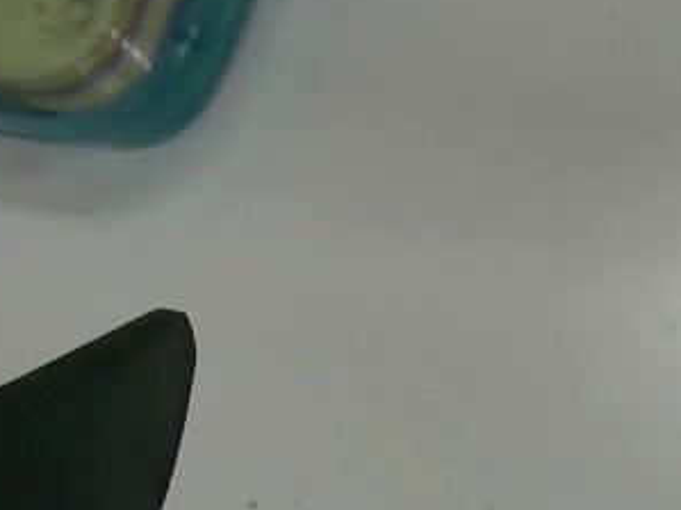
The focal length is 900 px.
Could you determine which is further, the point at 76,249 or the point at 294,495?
the point at 76,249

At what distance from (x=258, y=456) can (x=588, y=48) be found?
29.8 cm

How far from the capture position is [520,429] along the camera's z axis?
458 millimetres

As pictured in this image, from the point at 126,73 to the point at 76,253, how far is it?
4.70 inches

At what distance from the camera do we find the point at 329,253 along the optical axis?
20.71 inches

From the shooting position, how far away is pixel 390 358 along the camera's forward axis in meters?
0.493

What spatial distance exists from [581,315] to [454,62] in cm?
17.7

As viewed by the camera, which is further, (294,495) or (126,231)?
(126,231)

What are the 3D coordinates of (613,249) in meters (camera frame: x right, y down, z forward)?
(0.147, -0.003, 0.471)

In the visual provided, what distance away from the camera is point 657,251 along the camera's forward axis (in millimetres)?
463

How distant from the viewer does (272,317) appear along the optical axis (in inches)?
20.67

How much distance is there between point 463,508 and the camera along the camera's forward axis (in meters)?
0.456

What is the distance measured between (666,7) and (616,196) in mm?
125

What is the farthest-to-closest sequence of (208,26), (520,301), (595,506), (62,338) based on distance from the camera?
(62,338), (208,26), (520,301), (595,506)

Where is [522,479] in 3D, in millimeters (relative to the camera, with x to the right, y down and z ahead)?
(92, 113, 450)

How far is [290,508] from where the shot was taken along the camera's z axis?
0.486 meters

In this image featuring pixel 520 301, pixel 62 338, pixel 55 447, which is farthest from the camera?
pixel 62 338

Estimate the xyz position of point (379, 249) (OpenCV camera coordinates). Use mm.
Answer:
(23, -3, 516)

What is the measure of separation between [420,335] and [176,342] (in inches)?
13.89

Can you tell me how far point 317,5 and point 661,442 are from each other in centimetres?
34.5

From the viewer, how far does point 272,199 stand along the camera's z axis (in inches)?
21.63

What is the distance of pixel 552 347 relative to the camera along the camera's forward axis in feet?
1.527

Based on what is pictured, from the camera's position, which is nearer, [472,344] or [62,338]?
[472,344]
